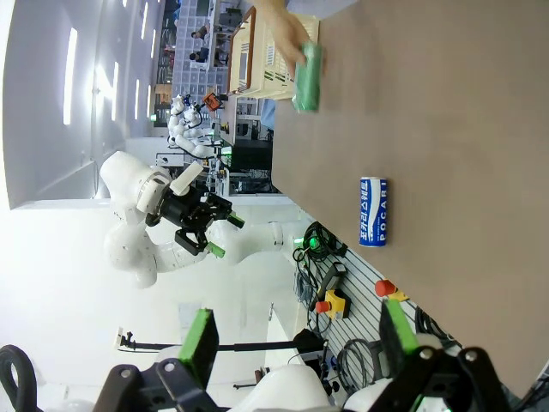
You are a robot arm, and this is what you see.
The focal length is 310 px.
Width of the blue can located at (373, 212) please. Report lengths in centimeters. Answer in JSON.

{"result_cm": 5.4}

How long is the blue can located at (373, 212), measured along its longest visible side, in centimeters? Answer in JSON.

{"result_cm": 13.0}

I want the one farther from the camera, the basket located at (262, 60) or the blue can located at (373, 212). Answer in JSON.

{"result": "basket"}

